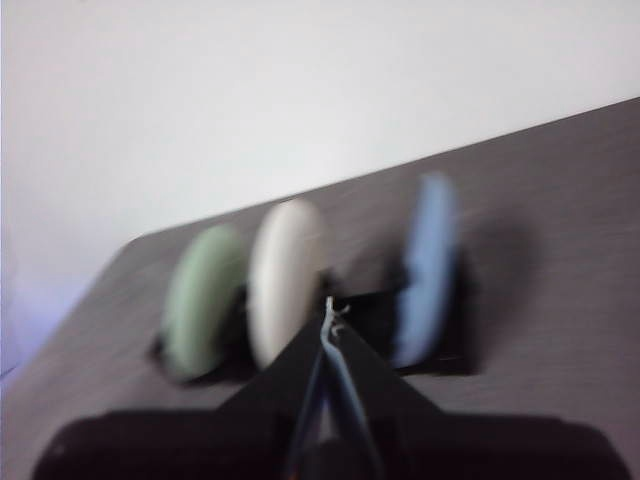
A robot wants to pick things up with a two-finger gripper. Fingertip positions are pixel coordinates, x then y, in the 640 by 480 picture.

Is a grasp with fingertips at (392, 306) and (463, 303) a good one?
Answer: No

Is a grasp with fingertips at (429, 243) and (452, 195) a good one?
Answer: No

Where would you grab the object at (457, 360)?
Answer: [[400, 254], [467, 255]]

